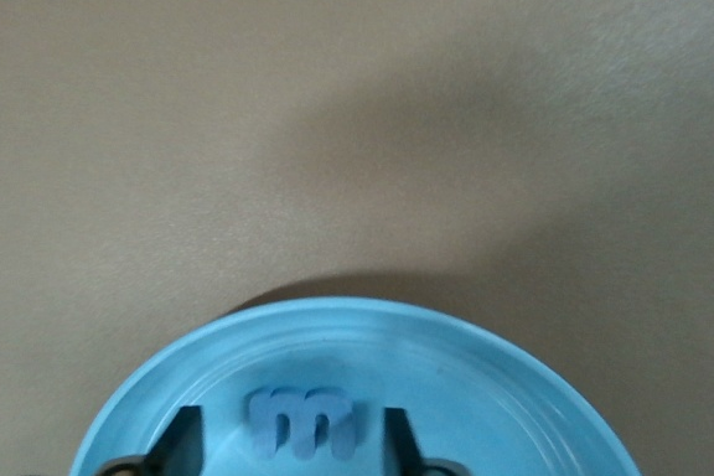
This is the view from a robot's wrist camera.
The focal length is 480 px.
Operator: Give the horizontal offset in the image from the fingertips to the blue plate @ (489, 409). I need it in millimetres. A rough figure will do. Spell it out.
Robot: Right: sixty-eight millimetres
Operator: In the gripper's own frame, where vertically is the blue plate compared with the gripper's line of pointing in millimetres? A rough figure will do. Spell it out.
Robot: Up: thirteen millimetres
